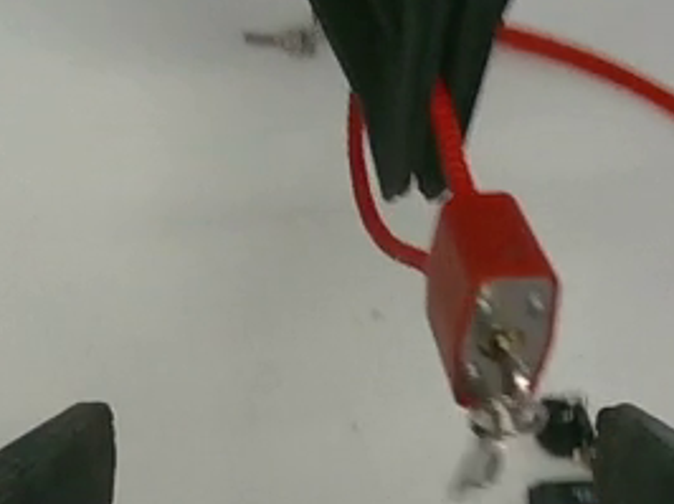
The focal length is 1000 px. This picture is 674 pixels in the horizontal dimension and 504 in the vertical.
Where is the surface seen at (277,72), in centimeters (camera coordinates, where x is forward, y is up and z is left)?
(54.6, 9.7, 3.2)

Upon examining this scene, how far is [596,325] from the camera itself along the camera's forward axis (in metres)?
0.528

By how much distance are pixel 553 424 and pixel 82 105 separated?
0.911 ft

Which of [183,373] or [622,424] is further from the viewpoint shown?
[183,373]

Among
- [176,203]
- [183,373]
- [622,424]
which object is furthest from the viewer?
[176,203]

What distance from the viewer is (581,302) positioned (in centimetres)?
53.2

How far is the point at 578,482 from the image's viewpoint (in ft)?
1.473

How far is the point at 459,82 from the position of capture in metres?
0.237

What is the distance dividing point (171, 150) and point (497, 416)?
1.127ft

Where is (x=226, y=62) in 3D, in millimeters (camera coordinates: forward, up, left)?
(539, 101, 59)

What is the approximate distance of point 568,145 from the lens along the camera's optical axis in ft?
1.932

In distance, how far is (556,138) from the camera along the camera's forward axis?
0.589 meters

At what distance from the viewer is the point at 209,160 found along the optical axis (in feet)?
1.646

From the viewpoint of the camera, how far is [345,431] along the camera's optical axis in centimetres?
44.9

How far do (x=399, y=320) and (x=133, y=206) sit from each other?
5.48 inches

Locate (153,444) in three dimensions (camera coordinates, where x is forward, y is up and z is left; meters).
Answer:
(0.417, -0.082, 0.077)

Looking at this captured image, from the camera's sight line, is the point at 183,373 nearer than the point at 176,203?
Yes

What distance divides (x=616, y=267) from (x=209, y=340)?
0.240 metres

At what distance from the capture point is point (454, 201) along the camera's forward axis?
0.200 metres

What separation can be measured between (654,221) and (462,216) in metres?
0.419

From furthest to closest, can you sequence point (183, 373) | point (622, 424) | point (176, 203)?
point (176, 203) > point (183, 373) > point (622, 424)

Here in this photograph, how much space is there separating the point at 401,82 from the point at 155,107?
11.68 inches
